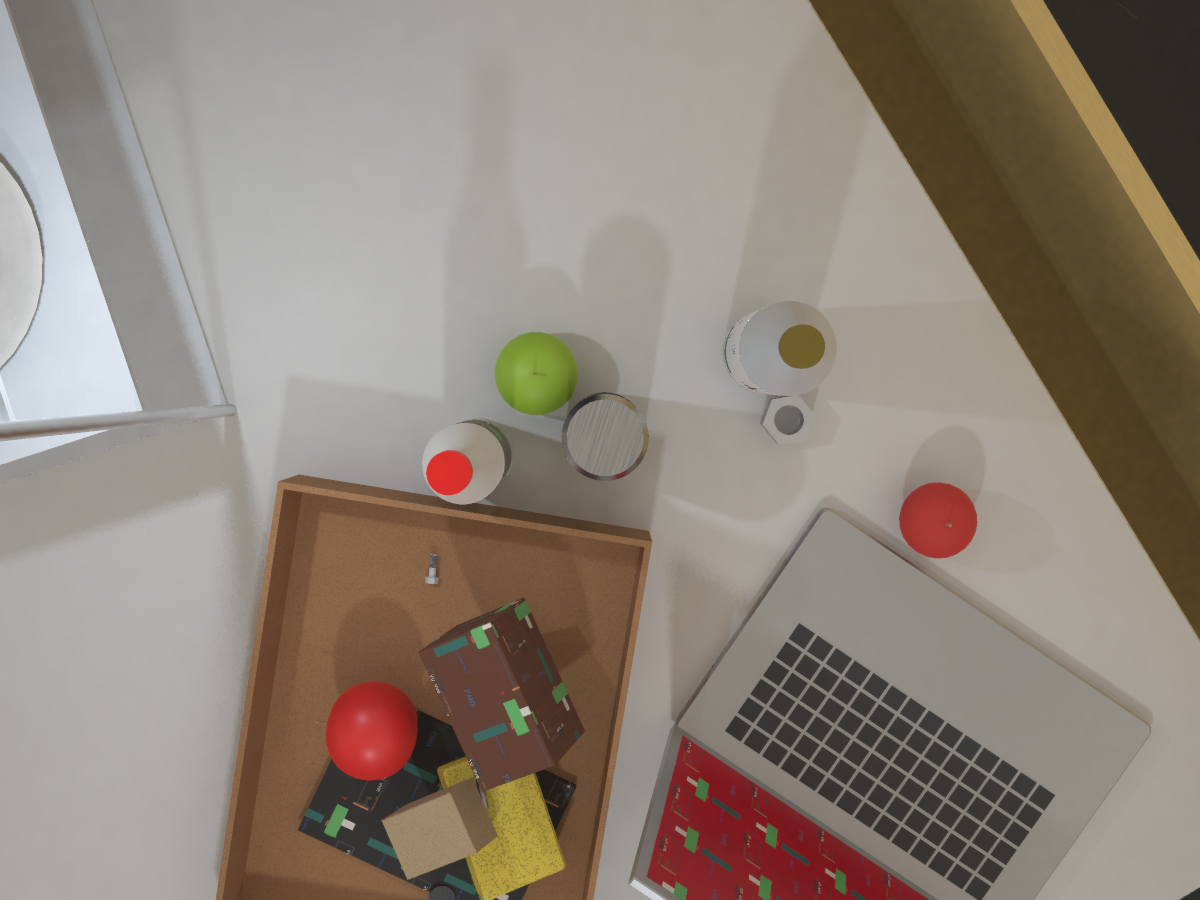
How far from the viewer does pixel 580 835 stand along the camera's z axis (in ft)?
3.800

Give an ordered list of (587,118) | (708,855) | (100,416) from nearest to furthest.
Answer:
(100,416) < (708,855) < (587,118)

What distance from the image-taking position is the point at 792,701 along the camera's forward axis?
1.142m

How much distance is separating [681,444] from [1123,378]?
0.416m

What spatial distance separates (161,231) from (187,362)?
0.363 feet

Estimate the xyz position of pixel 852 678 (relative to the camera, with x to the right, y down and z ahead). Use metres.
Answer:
(0.213, 0.193, 1.140)

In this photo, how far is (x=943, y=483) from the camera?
43.73 inches

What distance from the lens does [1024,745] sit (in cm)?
114.4

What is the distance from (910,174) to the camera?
1.130 metres

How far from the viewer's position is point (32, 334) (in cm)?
92.4

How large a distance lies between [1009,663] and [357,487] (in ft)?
1.858

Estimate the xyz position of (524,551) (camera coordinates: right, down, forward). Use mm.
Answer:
(-64, 86, 1145)

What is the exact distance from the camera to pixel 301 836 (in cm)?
115.8

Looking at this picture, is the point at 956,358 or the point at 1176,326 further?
the point at 956,358

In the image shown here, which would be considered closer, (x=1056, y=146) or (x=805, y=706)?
(x=1056, y=146)

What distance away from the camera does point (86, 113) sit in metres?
1.121

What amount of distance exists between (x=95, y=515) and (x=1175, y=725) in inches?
36.88
